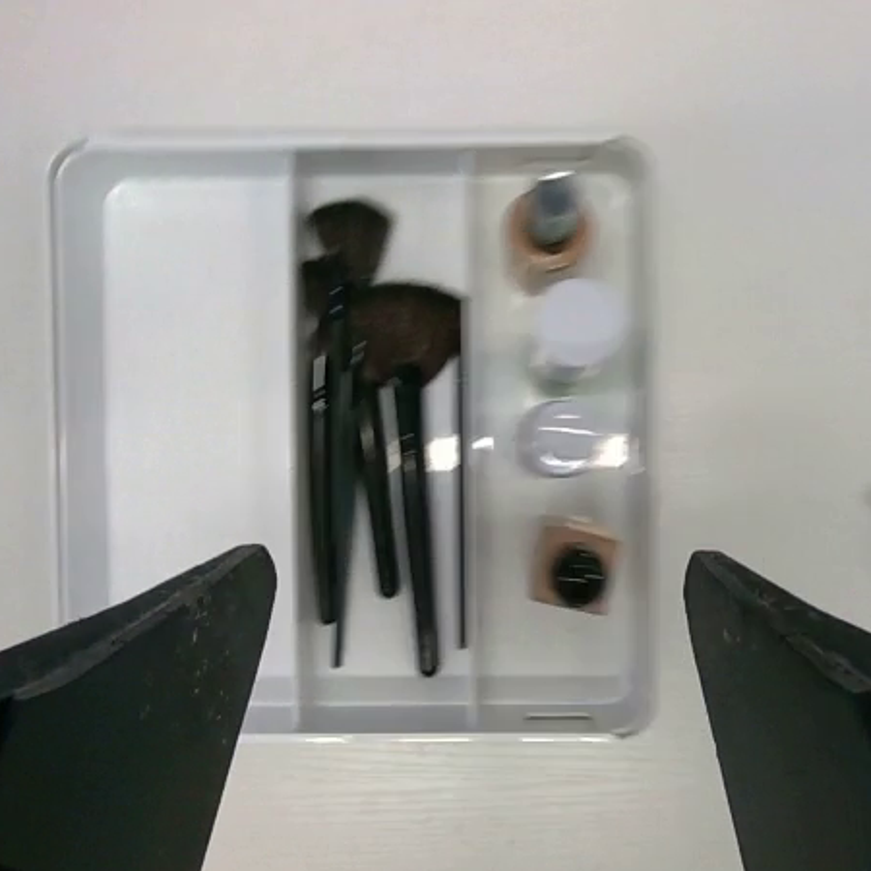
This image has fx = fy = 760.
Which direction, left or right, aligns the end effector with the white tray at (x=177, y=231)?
left

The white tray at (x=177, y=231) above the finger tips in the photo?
yes

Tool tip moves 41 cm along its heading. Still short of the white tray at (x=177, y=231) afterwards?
no

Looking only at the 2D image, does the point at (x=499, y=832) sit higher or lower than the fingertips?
lower

